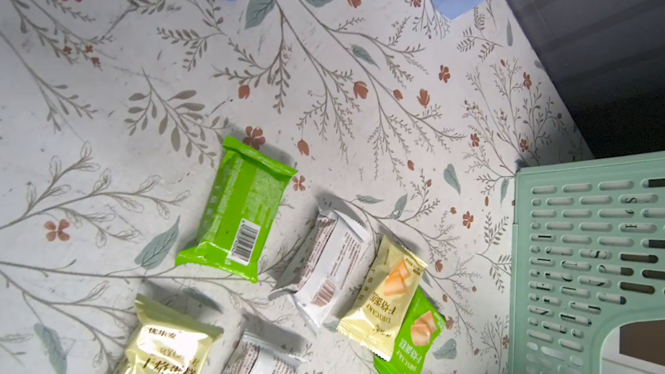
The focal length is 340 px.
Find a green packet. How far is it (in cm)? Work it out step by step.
Location: (252, 177)
Edge pixels: (217, 268), (264, 154)
Size in pixels = sqrt((264 - 217)**2 + (268 - 154)**2) = 123 px
Real size ~ 7.8 cm
Distance from the camera = focal length * real size / size in pixels = 340 * 7.8 / 123 = 21.6 cm
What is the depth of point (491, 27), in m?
0.391
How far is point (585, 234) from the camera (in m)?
0.336
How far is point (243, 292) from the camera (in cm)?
23.9
